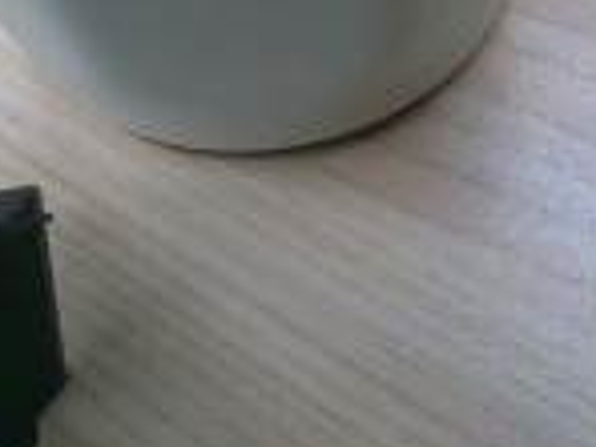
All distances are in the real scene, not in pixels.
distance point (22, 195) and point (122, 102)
2.3 cm or so.

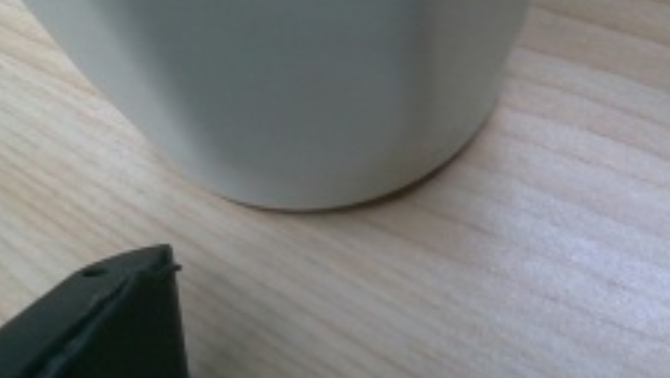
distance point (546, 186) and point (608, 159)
1.3 cm or so.

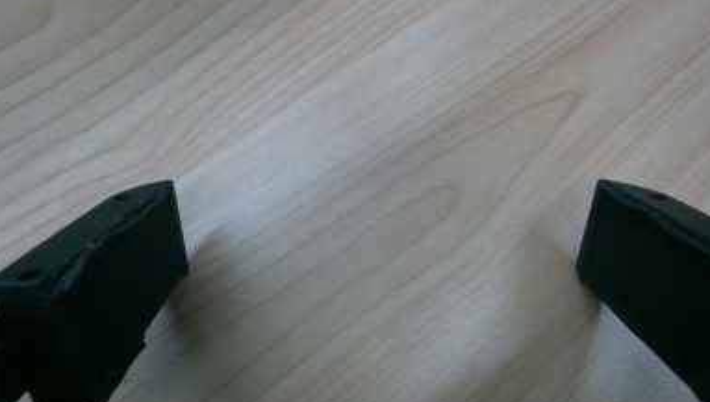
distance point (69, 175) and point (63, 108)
2.2 cm or so.

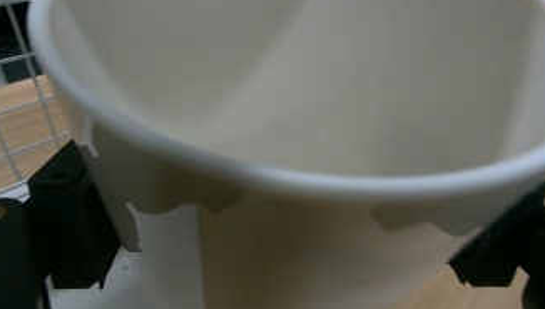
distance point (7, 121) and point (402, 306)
28.6 cm or so.

